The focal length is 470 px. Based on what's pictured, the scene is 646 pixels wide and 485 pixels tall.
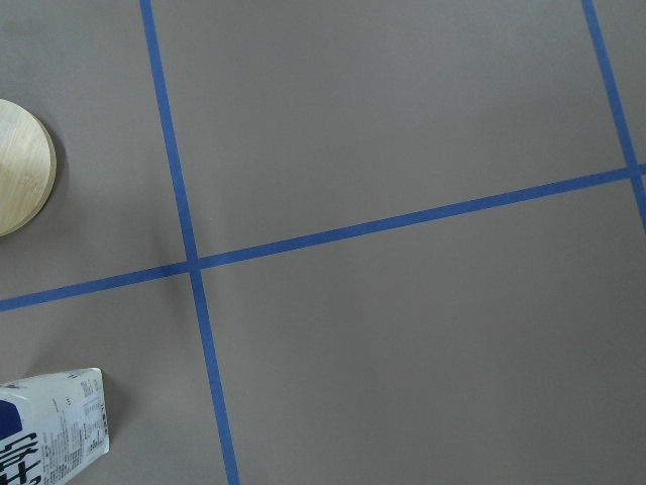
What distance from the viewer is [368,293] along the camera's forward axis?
16.27 inches

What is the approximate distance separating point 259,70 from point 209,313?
227 mm

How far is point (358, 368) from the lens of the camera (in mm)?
408

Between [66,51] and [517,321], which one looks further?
[66,51]

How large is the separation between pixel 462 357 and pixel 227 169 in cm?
26.6

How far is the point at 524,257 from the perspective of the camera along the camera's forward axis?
1.353 feet

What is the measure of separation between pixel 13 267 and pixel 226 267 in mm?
194

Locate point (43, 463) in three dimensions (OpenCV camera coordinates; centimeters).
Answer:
(-19.1, 14.9, 31.8)

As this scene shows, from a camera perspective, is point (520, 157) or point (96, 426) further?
point (520, 157)

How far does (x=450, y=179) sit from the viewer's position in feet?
1.378

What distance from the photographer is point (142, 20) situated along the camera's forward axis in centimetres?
44.0

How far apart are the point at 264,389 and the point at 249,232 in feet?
0.453

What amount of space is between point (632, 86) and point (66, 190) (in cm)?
52.4

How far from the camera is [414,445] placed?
15.80 inches

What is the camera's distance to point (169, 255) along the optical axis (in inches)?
16.57

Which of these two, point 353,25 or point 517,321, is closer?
point 517,321

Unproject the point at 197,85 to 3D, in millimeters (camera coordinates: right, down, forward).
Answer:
(-116, -148, 434)

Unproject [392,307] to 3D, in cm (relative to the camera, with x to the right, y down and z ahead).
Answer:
(6.0, 5.5, 41.2)

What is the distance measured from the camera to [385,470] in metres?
0.400

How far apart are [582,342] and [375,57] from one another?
0.312 m

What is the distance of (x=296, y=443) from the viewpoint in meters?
0.404
